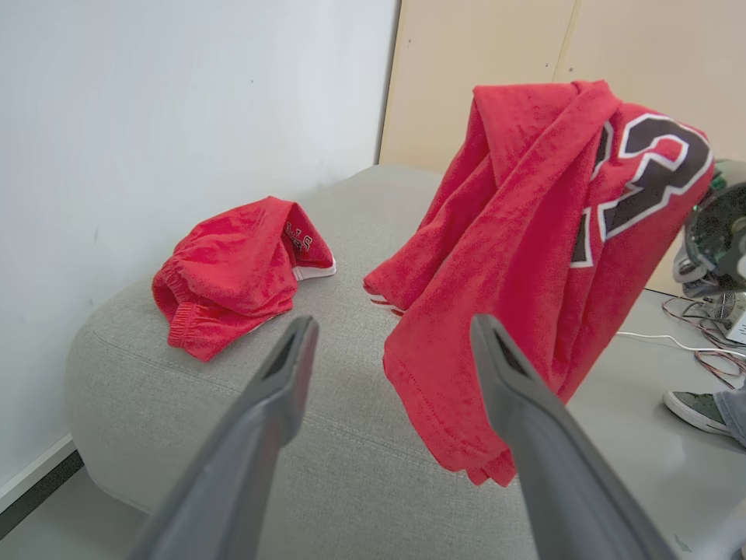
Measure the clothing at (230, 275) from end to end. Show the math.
Actual size ≈ 18.4 cm
Edge pixels: (165, 316), (312, 224)
Apparent size = √((312 - 165)² + (316 - 224)²) = 173 px
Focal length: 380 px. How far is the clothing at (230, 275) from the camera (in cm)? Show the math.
Depth = focal length · actual size / apparent size = 380 · 18.4 / 173 = 40.4 cm
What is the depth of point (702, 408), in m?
0.851
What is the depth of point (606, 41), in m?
1.120
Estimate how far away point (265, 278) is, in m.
0.386
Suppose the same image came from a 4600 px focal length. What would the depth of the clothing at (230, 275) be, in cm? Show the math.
Depth = focal length · actual size / apparent size = 4600 · 18.4 / 173 = 489.2 cm
